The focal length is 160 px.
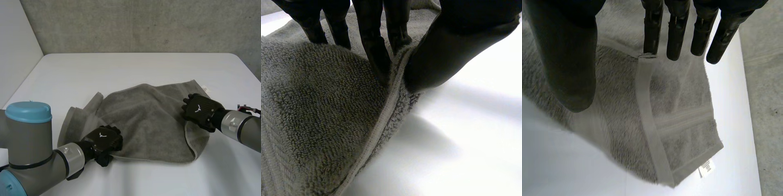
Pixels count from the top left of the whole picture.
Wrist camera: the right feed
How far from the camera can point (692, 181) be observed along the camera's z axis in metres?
0.279

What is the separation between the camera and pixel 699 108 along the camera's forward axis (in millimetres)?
323

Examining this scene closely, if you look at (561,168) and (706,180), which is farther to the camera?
(706,180)

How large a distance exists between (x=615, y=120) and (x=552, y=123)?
0.066m

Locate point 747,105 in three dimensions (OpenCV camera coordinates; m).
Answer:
(0.352, 0.032, 0.583)

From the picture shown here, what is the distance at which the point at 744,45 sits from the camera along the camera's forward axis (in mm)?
651

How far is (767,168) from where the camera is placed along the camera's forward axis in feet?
1.744

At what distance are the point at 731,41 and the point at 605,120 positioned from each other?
1.892ft

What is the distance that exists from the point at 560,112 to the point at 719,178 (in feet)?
1.110

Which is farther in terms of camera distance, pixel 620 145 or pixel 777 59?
pixel 777 59

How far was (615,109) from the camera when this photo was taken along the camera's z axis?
0.194 metres

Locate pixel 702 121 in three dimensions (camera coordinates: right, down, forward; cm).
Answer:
(10.4, 5.0, 32.4)

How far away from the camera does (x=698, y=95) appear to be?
32.7 cm

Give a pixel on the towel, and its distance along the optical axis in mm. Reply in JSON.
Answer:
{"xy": [677, 118], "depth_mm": 267}

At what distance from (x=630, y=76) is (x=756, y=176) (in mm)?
566

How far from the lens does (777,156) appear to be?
51.9 cm

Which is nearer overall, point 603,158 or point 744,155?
point 603,158

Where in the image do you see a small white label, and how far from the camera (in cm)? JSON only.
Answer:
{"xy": [707, 167], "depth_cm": 31.6}

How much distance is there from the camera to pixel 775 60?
1.847 feet
